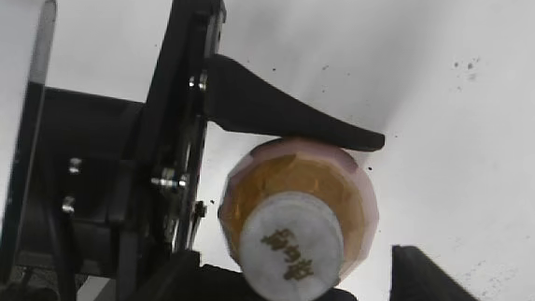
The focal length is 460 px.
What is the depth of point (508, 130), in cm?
32.9
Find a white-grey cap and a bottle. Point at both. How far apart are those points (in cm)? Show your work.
White-grey cap: pixel (291, 247), depth ≈ 12.2 cm
Bottle: pixel (297, 213), depth ≈ 12.3 cm
Offset across the image ≈ 0.9 cm
Depth offset = 12.3 - 12.2 = 0.1 cm
Distance = sqrt(offset across the image^2 + depth offset^2) = sqrt(0.9^2 + 0.1^2) = 0.9 cm
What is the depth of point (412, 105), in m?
0.33
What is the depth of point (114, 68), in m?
0.34
